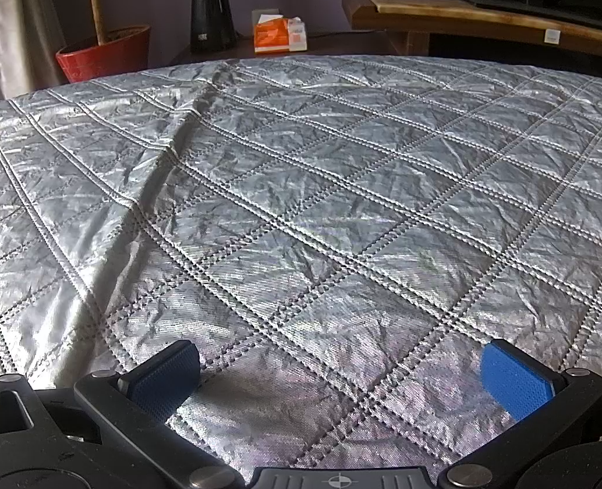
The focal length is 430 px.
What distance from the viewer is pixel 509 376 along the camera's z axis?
0.111m

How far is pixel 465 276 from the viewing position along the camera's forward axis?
7.29 inches

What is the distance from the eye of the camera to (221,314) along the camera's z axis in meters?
0.178

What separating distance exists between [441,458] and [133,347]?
0.406 feet

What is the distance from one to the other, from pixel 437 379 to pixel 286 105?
0.274 m

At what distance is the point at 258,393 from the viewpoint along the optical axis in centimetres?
14.7

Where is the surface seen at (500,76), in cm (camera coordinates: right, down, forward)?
(20.7, -18.0, 40.1)

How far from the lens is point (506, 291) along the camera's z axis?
17.5cm

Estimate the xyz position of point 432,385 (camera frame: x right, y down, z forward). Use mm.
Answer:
(46, 50, 143)

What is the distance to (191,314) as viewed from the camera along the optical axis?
0.584 feet

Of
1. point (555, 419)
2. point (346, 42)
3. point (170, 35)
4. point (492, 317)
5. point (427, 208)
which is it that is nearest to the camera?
point (555, 419)

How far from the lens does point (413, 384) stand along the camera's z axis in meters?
0.145

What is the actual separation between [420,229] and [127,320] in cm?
14.7

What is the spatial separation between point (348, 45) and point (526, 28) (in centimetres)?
45.2

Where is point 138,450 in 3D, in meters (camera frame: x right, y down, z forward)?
(-0.029, 0.035, 0.066)

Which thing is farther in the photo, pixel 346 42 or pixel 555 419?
pixel 346 42

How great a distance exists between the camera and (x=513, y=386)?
10.8 cm

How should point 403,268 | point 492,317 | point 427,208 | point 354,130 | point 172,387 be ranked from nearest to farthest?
point 172,387 < point 492,317 < point 403,268 < point 427,208 < point 354,130

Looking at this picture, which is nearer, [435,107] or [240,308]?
[240,308]

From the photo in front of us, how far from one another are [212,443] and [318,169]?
7.10 inches

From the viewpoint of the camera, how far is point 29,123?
1.307 ft

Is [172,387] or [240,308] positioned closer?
[172,387]

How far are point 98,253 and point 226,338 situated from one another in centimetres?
9.2
